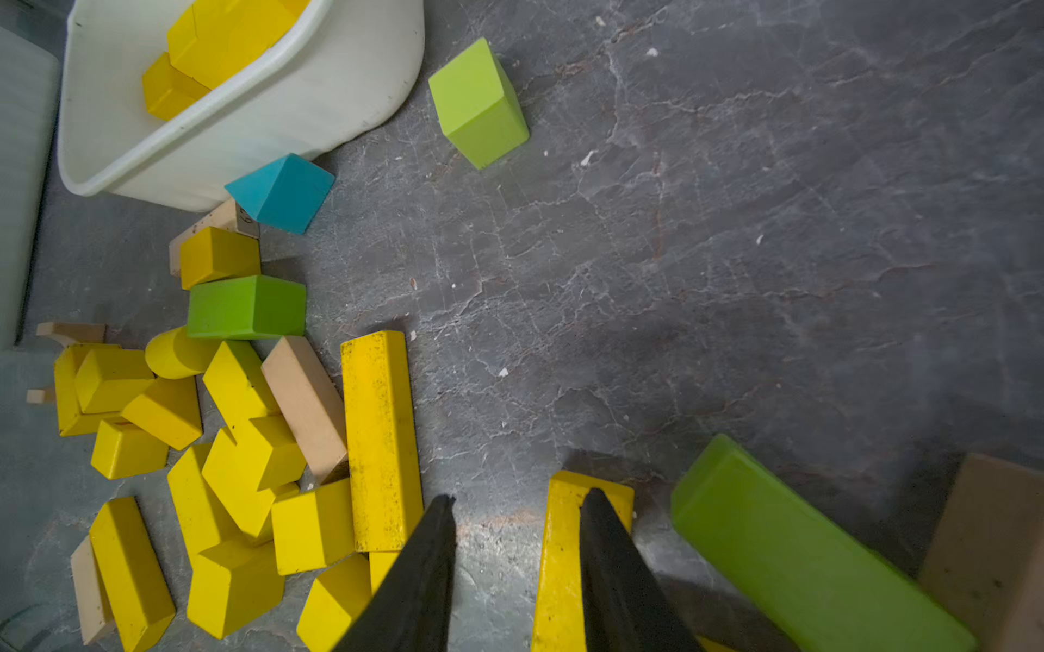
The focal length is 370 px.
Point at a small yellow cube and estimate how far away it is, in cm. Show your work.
Pixel: (313, 533)
Opposite edges: (274, 535), (351, 519)
Size in pixels = √((351 − 274)² + (535 − 519)²) = 79 px
Actual size ≈ 3.5 cm
Distance from the camera = focal length × actual size ÷ size in pixels = 370 × 3.5 ÷ 79 = 16.4 cm
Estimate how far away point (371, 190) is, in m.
0.209
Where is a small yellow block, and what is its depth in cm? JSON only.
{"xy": [132, 576], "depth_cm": 23.3}
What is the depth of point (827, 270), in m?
0.123
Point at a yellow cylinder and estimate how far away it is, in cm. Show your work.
Pixel: (179, 356)
Opposite edges: (149, 343), (208, 365)
Size in pixels = √((208 − 149)² + (365 − 343)²) = 63 px
Actual size ≈ 3.7 cm
Distance from the camera = focal length × actual size ÷ size in pixels = 370 × 3.7 ÷ 63 = 21.7 cm
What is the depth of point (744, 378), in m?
0.129
